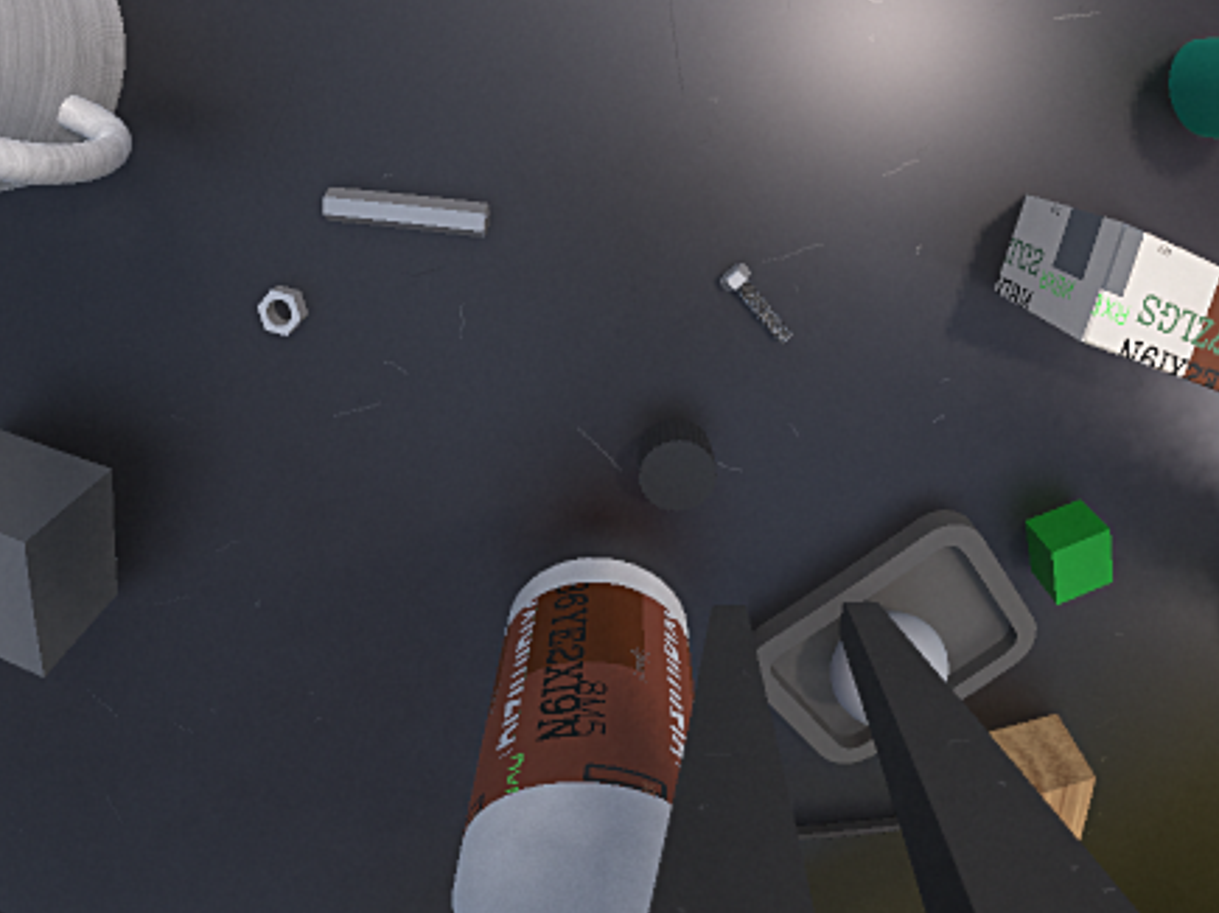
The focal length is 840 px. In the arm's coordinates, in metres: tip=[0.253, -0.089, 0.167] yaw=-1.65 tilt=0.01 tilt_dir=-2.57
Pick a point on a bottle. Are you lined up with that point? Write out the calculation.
Bottle: at (573, 799)
Going straight down, the gripper lands at: (725, 398)
Error right in the image ≈ -0.042 m
Error up in the image ≈ -0.056 m
Image right, in the arm's axes = (cos(yaw), sin(yaw)) = (cos(-1.65), sin(-1.65)) = (-0.079, -0.997)
Image up, in the arm's axes = (-sin(yaw), cos(yaw)) = (0.997, -0.079)
Move = error right · image right + error up · image up = -0.042 · (-0.079, -0.997) + (-0.056) · (0.997, -0.079) = (-0.053, 0.046) m
New position = tip + move = (0.253, -0.089) + (-0.053, 0.046) = (0.200, -0.043) m
Length of the move = √((-0.053)² + 0.046²) = 0.070 m
Lined up (within 0.02 m)? 0.070 ≥ 0.02, so no
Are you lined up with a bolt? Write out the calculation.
Bolt: at (755, 301)
Going straight down, the gripper lands at: (725, 398)
Error right in the image ≈ 0.006 m
Error up in the image ≈ 0.033 m
Image right, in the arm's axes = (cos(yaw), sin(yaw)) = (cos(-1.65), sin(-1.65)) = (-0.079, -0.997)
Image up, in the arm's axes = (-sin(yaw), cos(yaw)) = (0.997, -0.079)
Move = error right · image right + error up · image up = 0.006 · (-0.079, -0.997) + 0.033 · (0.997, -0.079) = (0.032, -0.009) m
New position = tip + move = (0.253, -0.089) + (0.032, -0.009) = (0.285, -0.098) m
Length of the move = √(0.032² + (-0.009)²) = 0.033 m
Lined up (within 0.02 m)? 0.033 ≥ 0.02, so no
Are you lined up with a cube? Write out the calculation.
Cube: at (1069, 550)
Going straight down, the gripper lands at: (725, 398)
Error right in the image ≈ 0.117 m
Error up in the image ≈ -0.044 m
Image right, in the arm's axes = (cos(yaw), sin(yaw)) = (cos(-1.65), sin(-1.65)) = (-0.079, -0.997)
Image up, in the arm's axes = (-sin(yaw), cos(yaw)) = (0.997, -0.079)
Move = error right · image right + error up · image up = 0.117 · (-0.079, -0.997) + (-0.044) · (0.997, -0.079) = (-0.053, -0.113) m
New position = tip + move = (0.253, -0.089) + (-0.053, -0.113) = (0.200, -0.202) m
Length of the move = √((-0.053)² + (-0.113)²) = 0.125 m
Lined up (within 0.02 m)? 0.125 ≥ 0.02, so no
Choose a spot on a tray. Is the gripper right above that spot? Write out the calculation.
Tray: at (903, 578)
Going straight down, the gripper lands at: (725, 398)
Error right in the image ≈ 0.065 m
Error up in the image ≈ -0.064 m
Image right, in the arm's axes = (cos(yaw), sin(yaw)) = (cos(-1.65), sin(-1.65)) = (-0.079, -0.997)
Image up, in the arm's axes = (-sin(yaw), cos(yaw)) = (0.997, -0.079)
Move = error right · image right + error up · image up = 0.065 · (-0.079, -0.997) + (-0.064) · (0.997, -0.079) = (-0.069, -0.060) m
New position = tip + move = (0.253, -0.089) + (-0.069, -0.060) = (0.184, -0.149) m
Length of the move = √((-0.069)² + (-0.060)²) = 0.091 m
Lined up (within 0.02 m)? 0.091 ≥ 0.02, so no
